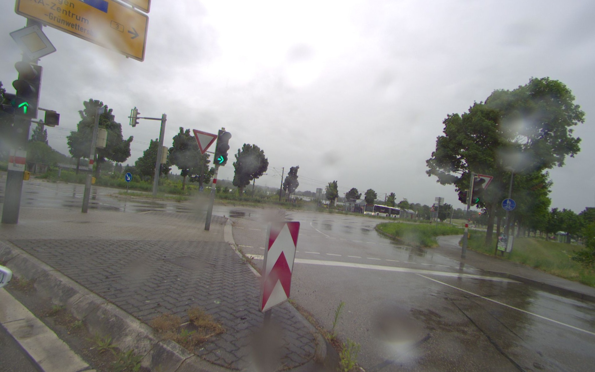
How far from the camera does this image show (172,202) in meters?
20.6

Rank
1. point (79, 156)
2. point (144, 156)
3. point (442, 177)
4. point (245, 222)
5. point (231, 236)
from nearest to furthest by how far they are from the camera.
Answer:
point (231, 236) → point (245, 222) → point (442, 177) → point (79, 156) → point (144, 156)

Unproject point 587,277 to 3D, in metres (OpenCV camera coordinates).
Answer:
(10.20, 2.82, 10.80)

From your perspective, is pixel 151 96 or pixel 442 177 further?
pixel 442 177

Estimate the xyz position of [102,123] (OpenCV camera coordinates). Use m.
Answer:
(-23.79, -8.27, 37.09)

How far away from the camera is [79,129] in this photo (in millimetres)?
35772

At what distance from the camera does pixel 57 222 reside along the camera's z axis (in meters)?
7.79

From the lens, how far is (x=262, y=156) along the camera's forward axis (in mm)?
50867

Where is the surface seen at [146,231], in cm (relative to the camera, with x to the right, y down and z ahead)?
(-413, 97, 825)

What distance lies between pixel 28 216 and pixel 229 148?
566cm

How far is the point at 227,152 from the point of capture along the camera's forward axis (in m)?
10.2

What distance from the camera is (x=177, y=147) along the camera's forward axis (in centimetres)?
4260

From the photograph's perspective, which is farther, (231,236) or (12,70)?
(231,236)

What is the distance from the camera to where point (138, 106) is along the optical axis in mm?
8480

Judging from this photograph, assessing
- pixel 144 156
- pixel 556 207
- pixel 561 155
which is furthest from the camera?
pixel 556 207

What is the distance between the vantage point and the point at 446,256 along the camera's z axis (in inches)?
533

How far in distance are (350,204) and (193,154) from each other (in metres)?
45.4

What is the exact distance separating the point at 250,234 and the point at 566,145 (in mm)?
18988

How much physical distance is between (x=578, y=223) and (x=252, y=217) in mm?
97720

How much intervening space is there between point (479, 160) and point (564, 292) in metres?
9.18

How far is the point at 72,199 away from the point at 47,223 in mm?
7942

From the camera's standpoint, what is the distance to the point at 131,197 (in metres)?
18.8

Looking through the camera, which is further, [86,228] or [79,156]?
[79,156]
